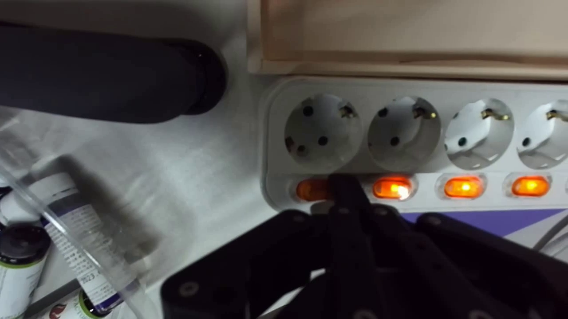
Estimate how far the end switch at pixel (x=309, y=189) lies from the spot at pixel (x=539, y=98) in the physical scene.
~12.8 cm
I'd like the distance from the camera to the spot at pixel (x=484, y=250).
~10.4 cm
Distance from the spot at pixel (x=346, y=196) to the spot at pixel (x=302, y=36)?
~9.3 cm
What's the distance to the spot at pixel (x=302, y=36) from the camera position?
~17.8 cm
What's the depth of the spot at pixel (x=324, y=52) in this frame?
~18.2 cm
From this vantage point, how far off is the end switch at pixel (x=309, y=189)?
~16.8 cm
